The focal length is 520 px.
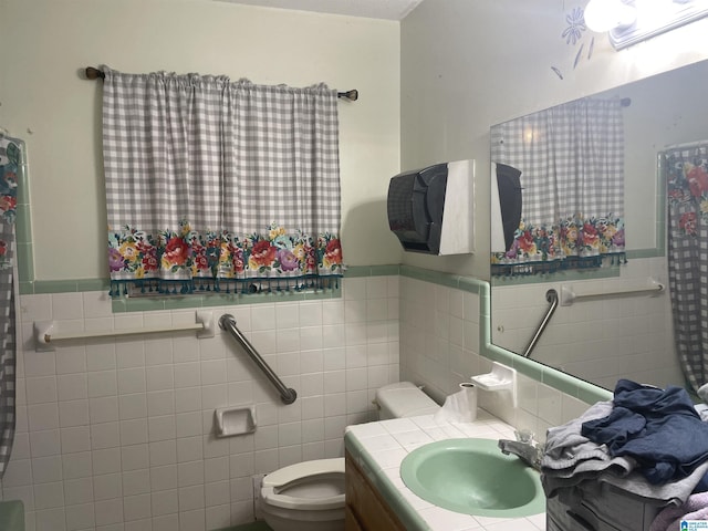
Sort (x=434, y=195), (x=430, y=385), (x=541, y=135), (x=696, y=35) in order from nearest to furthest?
(x=696, y=35) → (x=541, y=135) → (x=434, y=195) → (x=430, y=385)

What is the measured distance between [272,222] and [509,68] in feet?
3.73

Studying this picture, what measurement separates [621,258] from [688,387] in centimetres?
33

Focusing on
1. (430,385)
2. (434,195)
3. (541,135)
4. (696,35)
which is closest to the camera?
(696,35)

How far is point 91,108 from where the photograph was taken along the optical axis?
2.04m

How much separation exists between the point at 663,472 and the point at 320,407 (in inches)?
71.8

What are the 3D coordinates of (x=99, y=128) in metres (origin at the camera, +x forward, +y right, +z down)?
(2.06, -1.02, -0.55)

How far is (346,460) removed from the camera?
1.69m

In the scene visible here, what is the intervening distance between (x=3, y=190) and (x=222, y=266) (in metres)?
0.83

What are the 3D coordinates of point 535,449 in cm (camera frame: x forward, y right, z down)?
(142, 50, 51)

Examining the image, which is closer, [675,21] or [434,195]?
[675,21]

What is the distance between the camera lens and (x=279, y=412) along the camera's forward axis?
2.36 meters

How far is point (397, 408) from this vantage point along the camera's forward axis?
205 centimetres

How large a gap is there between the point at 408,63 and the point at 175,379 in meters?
1.75

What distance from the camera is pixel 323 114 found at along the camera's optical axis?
7.54 feet

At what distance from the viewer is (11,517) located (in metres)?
1.93

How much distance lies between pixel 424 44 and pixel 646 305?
150cm

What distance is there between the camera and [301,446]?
2.41 meters

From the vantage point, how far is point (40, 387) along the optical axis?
2.04m

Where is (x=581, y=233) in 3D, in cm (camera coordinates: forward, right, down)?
(138, 61, -8)

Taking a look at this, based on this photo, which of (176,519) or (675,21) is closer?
(675,21)

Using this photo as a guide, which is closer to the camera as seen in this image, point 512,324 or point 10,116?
point 512,324

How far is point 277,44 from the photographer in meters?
2.25
